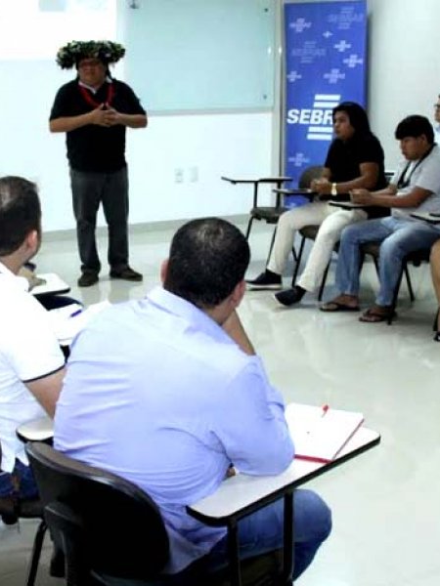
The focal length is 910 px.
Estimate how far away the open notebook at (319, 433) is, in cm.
220.1
